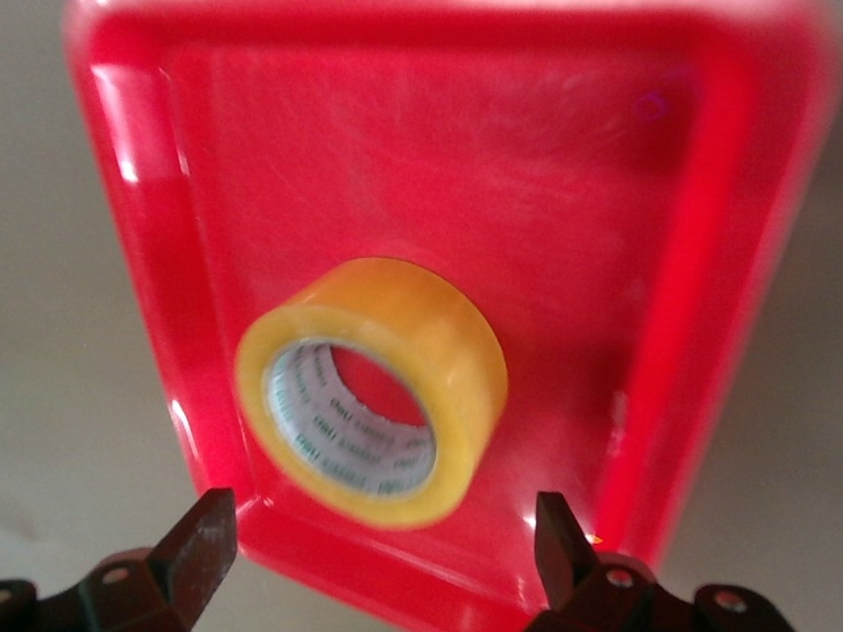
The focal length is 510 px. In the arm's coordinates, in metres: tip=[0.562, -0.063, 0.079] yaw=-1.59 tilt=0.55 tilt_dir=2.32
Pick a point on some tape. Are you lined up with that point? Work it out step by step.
Tape: pixel (390, 474)
Going straight down, the gripper lands at: (435, 430)
Offset right in the picture ≈ -0.028 m
Offset up in the picture ≈ -0.047 m
Picture right, in the arm's axes = (cos(yaw), sin(yaw)) = (cos(-1.59), sin(-1.59)) = (-0.019, -1.000)
Picture up, in the arm's axes = (-sin(yaw), cos(yaw)) = (1.000, -0.019)
Move = offset right * picture right + offset up * picture up = -0.028 * (-0.019, -1.000) + (-0.047) * (1.000, -0.019) = (-0.046, 0.029) m
New position = tip + move = (0.562, -0.063) + (-0.046, 0.029) = (0.516, -0.034) m
Length of the move = sqrt((-0.046)^2 + 0.029^2) = 0.054 m
Lined up (within 0.02 m)? 0.054 >= 0.02, so no
